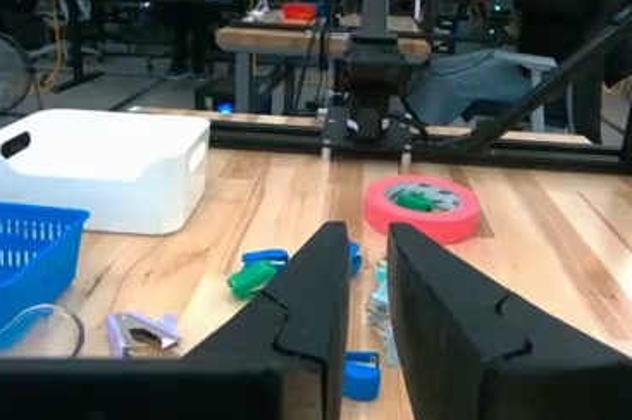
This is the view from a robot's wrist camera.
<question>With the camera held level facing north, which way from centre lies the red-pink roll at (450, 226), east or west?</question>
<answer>East.</answer>
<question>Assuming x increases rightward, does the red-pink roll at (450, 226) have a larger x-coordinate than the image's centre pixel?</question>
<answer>Yes.</answer>
